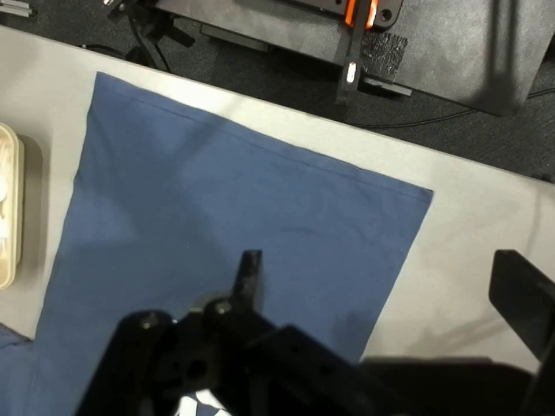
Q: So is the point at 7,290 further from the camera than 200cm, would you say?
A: no
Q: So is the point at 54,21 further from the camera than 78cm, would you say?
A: yes
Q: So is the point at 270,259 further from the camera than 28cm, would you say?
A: yes
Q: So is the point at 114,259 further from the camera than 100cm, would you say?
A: no
